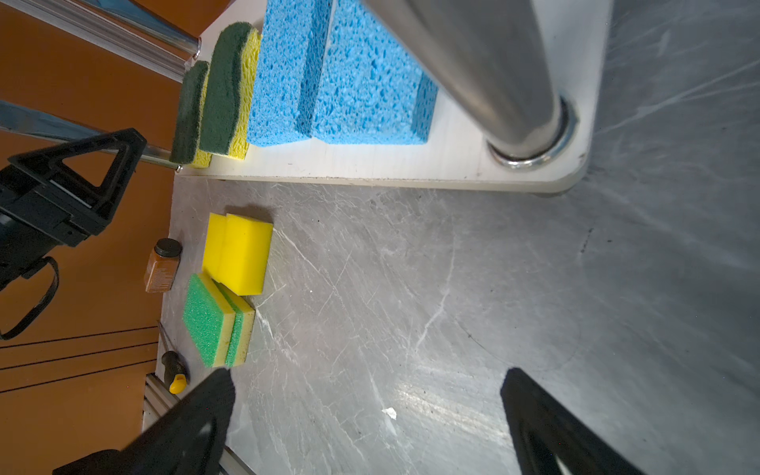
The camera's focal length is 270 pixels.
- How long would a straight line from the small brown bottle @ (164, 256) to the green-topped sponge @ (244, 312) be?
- 31.6 cm.
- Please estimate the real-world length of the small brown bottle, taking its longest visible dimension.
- 11.3 cm.
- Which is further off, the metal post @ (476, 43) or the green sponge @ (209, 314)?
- The green sponge.
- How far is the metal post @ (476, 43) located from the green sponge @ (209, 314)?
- 37.6 cm.
